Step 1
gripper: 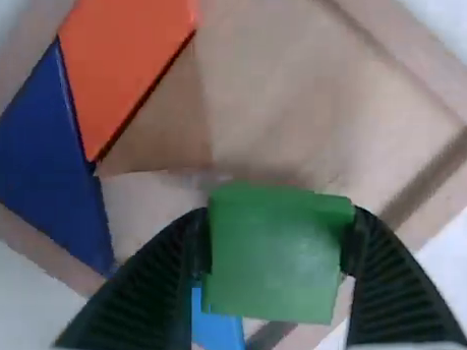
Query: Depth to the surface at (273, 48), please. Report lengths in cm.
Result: 11.9
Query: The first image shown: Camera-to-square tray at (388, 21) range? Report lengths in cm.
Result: 11.3
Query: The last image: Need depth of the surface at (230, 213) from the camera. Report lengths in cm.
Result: 12.0
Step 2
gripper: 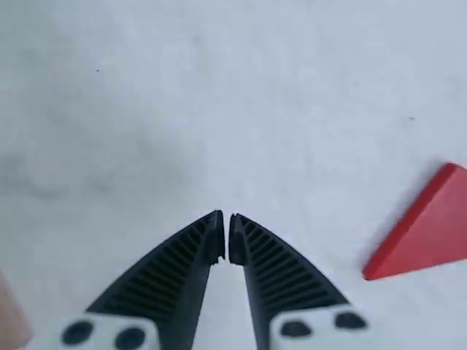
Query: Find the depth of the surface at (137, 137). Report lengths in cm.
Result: 15.1
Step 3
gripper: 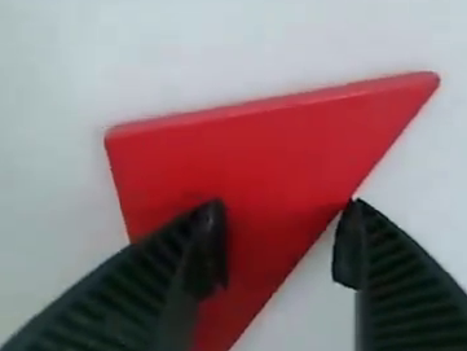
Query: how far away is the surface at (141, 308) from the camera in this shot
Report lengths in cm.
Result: 9.7
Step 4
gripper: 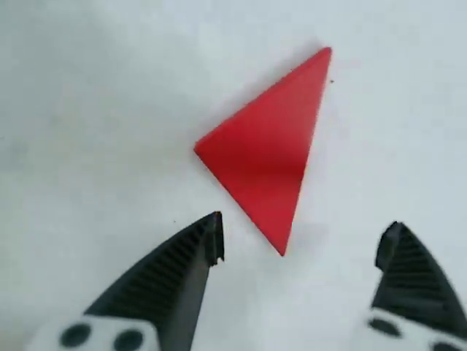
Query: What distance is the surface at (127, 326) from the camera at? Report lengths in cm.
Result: 7.5
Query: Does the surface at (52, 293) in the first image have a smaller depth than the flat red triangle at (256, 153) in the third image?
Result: no
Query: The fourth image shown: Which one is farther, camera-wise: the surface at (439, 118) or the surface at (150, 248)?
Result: surface at (150, 248)
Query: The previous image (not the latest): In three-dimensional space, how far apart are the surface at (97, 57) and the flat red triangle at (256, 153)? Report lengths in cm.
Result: 3.6
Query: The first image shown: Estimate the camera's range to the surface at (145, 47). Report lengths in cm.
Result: 11.9
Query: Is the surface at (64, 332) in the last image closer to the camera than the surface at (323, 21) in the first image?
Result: yes
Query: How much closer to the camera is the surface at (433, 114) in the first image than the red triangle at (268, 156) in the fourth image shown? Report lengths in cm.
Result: 2.1
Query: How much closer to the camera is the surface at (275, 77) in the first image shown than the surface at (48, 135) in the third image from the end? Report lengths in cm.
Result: 2.9
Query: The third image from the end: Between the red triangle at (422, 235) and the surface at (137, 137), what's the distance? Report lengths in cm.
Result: 13.9
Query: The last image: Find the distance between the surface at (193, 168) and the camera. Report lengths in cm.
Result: 15.1
